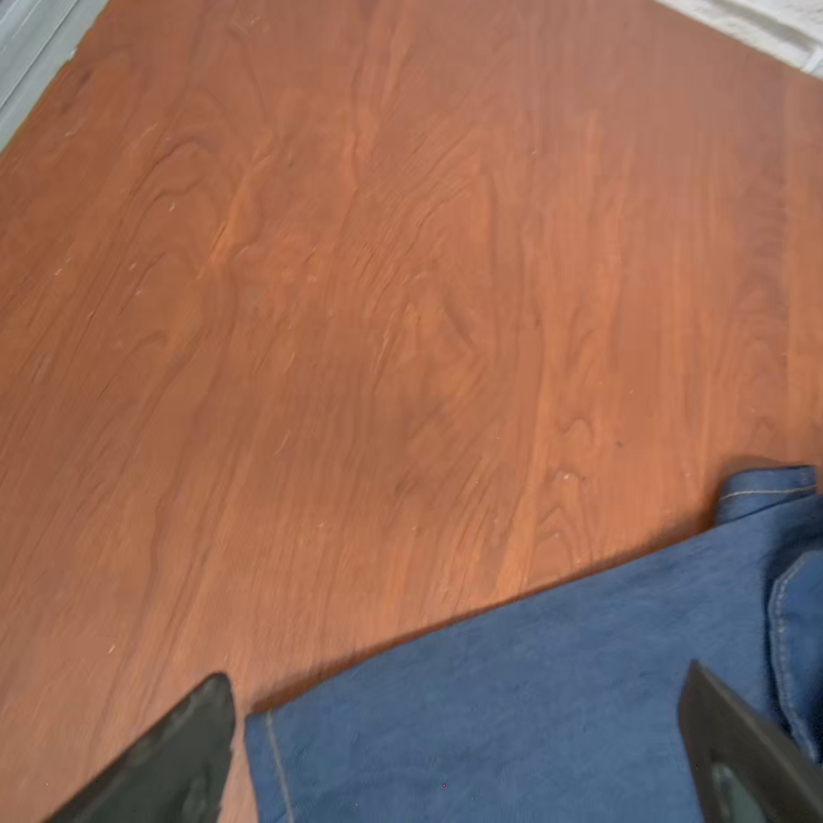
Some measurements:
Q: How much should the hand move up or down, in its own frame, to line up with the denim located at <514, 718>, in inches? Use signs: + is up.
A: -5.8
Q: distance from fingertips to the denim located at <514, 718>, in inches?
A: 6.9
